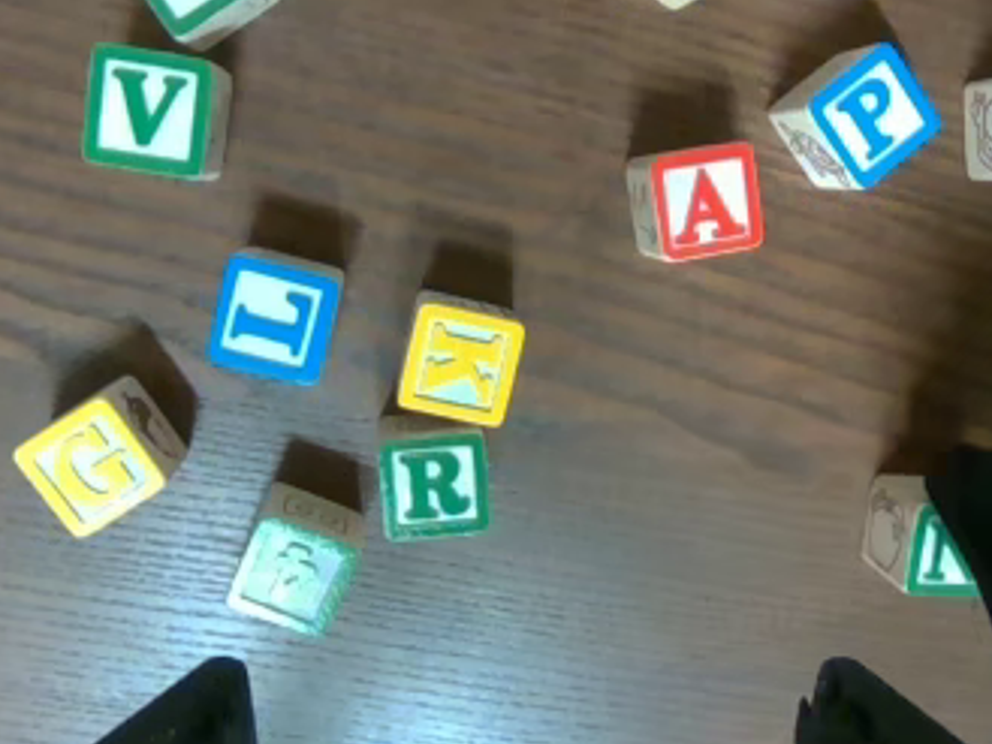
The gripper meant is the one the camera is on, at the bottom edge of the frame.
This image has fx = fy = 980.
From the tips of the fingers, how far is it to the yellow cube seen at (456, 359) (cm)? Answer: 18.0 centimeters
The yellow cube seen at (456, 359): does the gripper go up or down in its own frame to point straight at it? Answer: down
